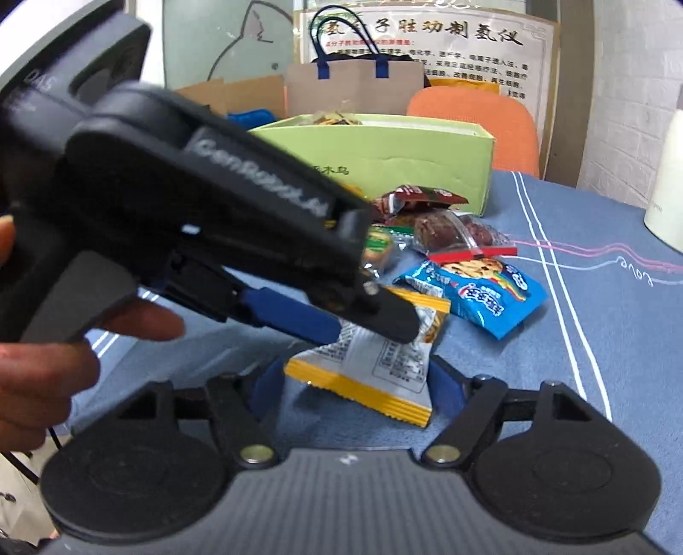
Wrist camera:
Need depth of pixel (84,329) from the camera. About 2.9 in
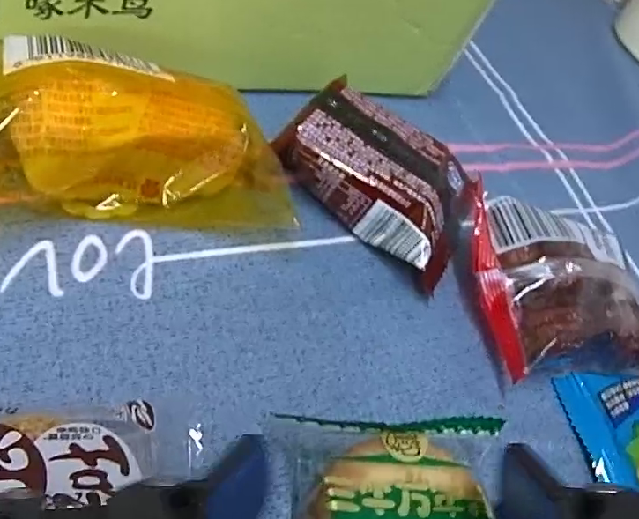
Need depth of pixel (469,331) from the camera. About 9.0 in
